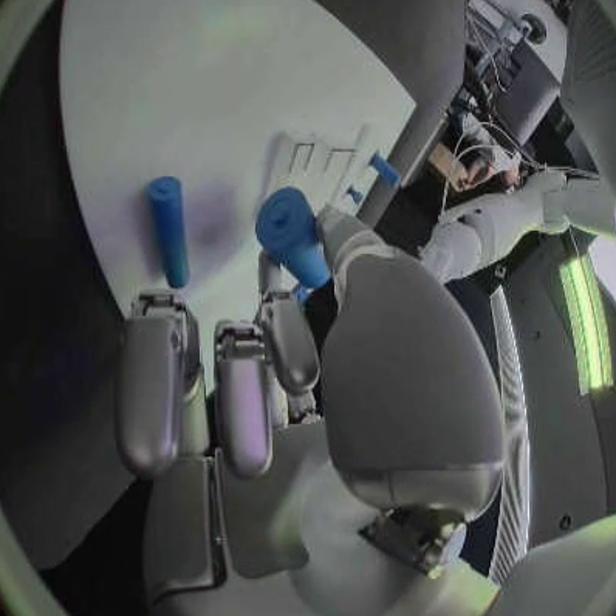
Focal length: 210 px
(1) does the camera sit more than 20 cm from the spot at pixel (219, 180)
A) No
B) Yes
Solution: A)
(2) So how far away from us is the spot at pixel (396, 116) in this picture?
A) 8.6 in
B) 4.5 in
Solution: A)
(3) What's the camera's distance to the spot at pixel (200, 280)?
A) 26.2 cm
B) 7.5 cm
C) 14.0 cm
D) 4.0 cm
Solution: C)
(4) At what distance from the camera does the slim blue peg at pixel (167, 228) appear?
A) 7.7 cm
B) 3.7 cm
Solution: A)
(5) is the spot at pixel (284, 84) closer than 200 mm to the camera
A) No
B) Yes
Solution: B)
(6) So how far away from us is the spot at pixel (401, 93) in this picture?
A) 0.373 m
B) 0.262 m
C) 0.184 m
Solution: C)
